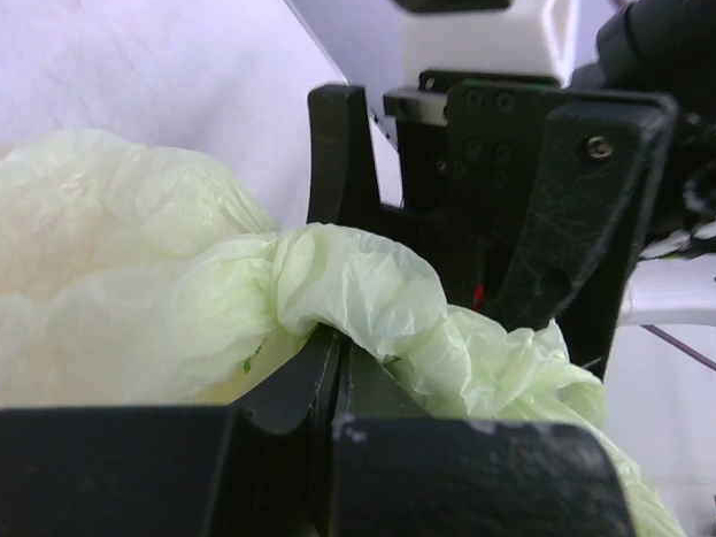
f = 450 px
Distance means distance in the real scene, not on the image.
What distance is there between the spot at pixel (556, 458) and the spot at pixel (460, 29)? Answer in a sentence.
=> The spot at pixel (460, 29) lies at a distance from the spot at pixel (556, 458) of about 15.1 cm.
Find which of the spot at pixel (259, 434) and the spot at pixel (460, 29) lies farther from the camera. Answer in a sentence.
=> Depth comparison of the spot at pixel (259, 434) and the spot at pixel (460, 29): the farther is the spot at pixel (460, 29).
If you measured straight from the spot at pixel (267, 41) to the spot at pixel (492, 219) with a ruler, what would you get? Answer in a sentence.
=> The distance of the spot at pixel (267, 41) from the spot at pixel (492, 219) is about 40.0 cm.
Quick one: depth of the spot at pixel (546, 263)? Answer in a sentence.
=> The camera is separated from the spot at pixel (546, 263) by 12.2 cm.
